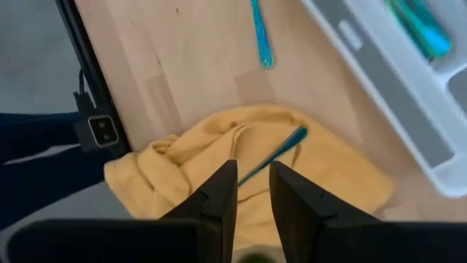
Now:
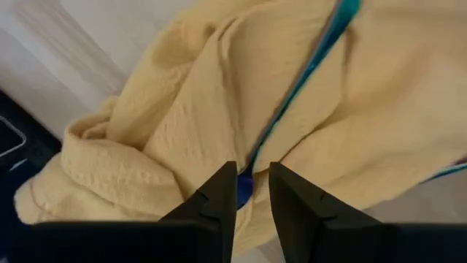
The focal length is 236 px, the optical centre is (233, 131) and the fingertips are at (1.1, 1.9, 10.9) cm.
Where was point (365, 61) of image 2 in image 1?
[304, 163]
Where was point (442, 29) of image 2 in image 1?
[341, 160]
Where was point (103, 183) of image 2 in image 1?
[154, 176]
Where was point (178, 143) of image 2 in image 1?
[198, 170]
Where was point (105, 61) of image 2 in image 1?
[176, 117]
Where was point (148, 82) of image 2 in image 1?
[196, 136]
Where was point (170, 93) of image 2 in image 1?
[204, 145]
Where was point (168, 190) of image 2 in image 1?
[184, 193]
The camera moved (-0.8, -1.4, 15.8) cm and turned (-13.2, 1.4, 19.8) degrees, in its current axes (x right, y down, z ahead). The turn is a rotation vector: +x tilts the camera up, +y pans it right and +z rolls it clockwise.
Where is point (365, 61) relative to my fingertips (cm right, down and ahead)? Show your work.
In image 1: (304, 163)
Lens distortion: small
Without the rotation = (304, 163) rotated by (13.2, -1.4, -19.8) degrees = (296, 84)
Shift in x = 296 - 365 = -69 px
Pixels from centre = 296 - 233 = 63 px
Depth = (focal length * move right - pixels from centre * move ahead) / shift = (236 * (-0.8) - 63 * 15.8) / (-69) = (-188.8 - 995.4) / (-69) = -1184.2 / (-69) = 17.2 cm
Right of the camera = (x - centre x) * depth / focal length = (365 - 233) * 17.2 / 236 = 9.6 cm
Down from the camera = (y - centre y) * depth / focal length = (61 - 131) * 17.2 / 236 = -5.1 cm
Offset = (right, down, depth) - fingertips = (9.6, -5.1, 17.2) - (1.1, 1.9, 10.9) = (8.5, -7.0, 6.3) cm
Would closing now pinch that exact spot? no
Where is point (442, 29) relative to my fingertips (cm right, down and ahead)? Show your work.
In image 1: (341, 160)
Lens distortion: small
Without the rotation = (341, 160) rotated by (13.2, -1.4, -19.8) degrees = (330, 69)
Shift in x = 330 - 442 = -112 px
Pixels from centre = 330 - 233 = 97 px
Depth = (focal length * move right - pixels from centre * move ahead) / shift = (236 * (-0.8) - 97 * 15.8) / (-112) = (-188.8 - 1532.6) / (-112) = -1721.4 / (-112) = 15.4 cm
Right of the camera ≈ 13.8 cm
Down from the camera ≈ -6.7 cm
Offset = (right, down, depth) - fingertips = (13.8, -6.7, 15.4) - (1.1, 1.9, 10.9) = (12.7, -8.6, 4.5) cm
Would closing now pinch that exact spot? no
